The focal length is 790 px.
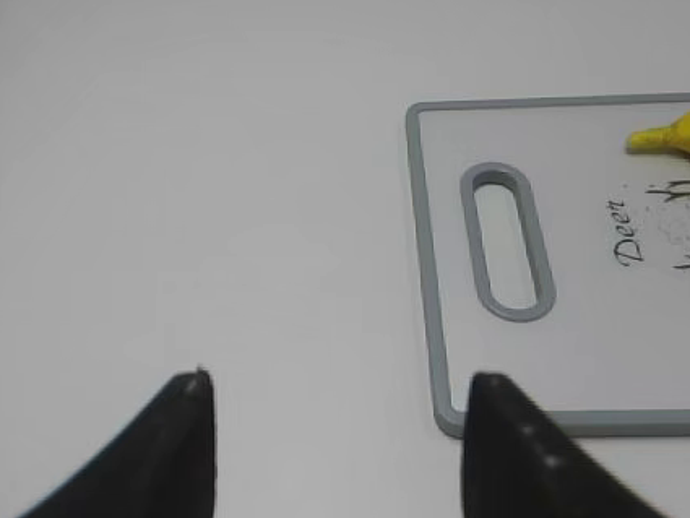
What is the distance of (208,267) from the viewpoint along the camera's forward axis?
441 mm

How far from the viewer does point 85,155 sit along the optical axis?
501 mm

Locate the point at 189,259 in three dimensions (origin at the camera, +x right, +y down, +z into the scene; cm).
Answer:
(-8.8, 0.0, 44.5)

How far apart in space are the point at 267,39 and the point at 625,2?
0.860ft

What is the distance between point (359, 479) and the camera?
363 mm

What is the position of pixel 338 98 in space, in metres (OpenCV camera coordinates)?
(-0.004, -0.107, 0.527)

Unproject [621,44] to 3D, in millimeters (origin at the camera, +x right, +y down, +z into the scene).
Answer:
(189, -147, 549)

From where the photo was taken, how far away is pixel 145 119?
20.54 inches

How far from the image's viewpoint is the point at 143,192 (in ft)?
1.571

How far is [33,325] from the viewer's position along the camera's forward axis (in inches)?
16.57

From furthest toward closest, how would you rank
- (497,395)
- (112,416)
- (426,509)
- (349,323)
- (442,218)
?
(442,218) > (349,323) > (112,416) > (426,509) > (497,395)

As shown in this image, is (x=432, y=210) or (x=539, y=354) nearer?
(x=539, y=354)

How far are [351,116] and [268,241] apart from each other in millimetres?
115

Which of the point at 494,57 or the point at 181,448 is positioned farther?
the point at 494,57

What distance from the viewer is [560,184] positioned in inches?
18.29

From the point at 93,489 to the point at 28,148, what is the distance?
468mm

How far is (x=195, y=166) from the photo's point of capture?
0.491 metres

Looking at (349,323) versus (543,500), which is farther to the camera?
(349,323)

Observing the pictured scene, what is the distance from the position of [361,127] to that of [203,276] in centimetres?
14.7

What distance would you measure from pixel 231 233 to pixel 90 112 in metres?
0.152

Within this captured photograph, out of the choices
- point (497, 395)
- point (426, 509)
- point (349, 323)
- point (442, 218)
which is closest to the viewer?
point (497, 395)

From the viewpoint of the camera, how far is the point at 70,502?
8.2 centimetres
